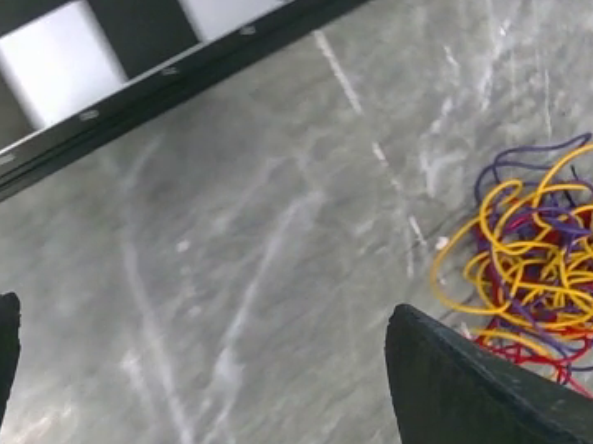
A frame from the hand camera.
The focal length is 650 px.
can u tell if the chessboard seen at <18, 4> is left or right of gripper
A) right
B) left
B
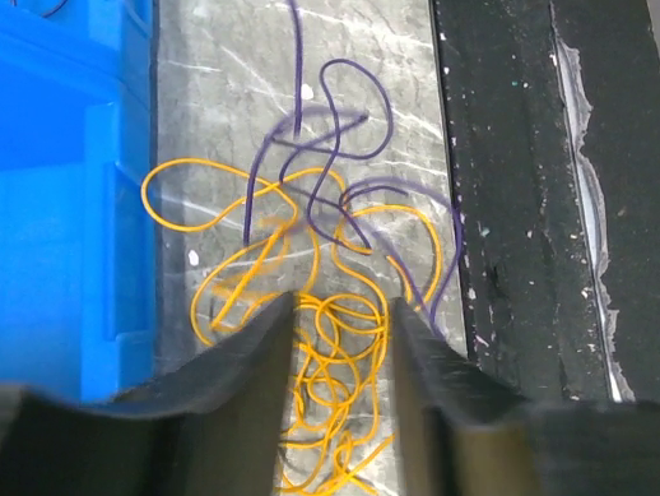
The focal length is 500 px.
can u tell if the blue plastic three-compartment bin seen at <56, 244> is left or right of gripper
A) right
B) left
B
